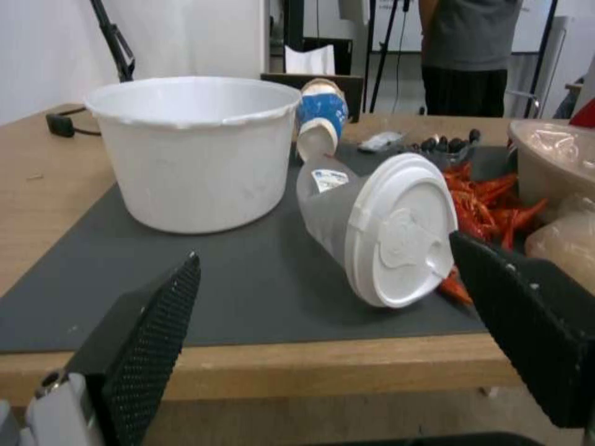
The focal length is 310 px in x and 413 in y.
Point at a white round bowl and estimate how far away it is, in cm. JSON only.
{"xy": [197, 146], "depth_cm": 25.6}
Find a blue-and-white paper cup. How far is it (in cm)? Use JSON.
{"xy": [321, 115], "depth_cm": 44.8}
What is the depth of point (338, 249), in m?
0.22
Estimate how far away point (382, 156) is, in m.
0.51
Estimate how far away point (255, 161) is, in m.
0.29
